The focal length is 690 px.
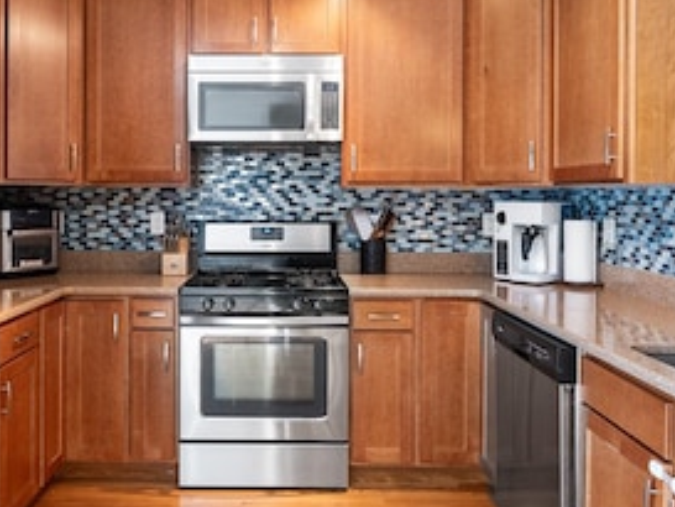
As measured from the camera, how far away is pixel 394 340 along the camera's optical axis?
3095mm

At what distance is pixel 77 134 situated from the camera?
10.1 ft

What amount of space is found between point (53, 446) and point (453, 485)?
173cm

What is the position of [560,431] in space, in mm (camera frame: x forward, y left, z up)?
(2230, -658, -526)

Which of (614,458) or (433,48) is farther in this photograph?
(433,48)

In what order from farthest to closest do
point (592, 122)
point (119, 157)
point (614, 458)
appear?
point (119, 157)
point (592, 122)
point (614, 458)

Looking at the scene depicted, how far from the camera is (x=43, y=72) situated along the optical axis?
9.71ft

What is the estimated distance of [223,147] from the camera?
3464 millimetres

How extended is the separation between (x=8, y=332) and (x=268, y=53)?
65.6 inches

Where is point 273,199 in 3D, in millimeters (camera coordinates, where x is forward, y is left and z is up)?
(3513, 340, 286)

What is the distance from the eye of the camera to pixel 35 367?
271 cm

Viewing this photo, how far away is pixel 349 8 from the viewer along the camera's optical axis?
3.19 meters

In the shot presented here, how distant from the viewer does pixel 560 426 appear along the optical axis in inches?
87.7

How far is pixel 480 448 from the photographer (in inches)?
124

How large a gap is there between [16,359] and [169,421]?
0.79 meters

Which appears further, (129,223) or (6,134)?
(129,223)

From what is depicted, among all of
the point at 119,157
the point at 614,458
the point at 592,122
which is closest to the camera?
the point at 614,458

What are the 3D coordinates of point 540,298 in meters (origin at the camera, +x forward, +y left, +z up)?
(2.83, -0.78, -0.16)

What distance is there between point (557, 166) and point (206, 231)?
1.66m

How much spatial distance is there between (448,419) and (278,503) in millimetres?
809

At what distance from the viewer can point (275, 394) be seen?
120 inches

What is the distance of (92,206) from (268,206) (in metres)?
0.90
